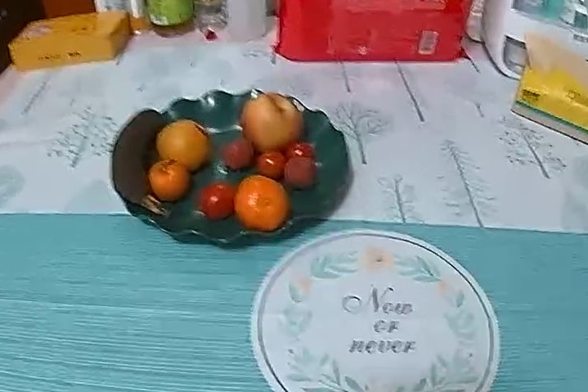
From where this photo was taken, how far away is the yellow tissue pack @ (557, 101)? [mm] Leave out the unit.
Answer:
554
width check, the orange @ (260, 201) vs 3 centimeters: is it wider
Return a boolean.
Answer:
True
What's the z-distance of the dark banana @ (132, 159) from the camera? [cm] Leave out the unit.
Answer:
46.2
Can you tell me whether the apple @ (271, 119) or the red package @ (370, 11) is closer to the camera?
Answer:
apple
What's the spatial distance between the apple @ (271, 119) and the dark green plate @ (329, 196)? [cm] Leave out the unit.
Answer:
10.2
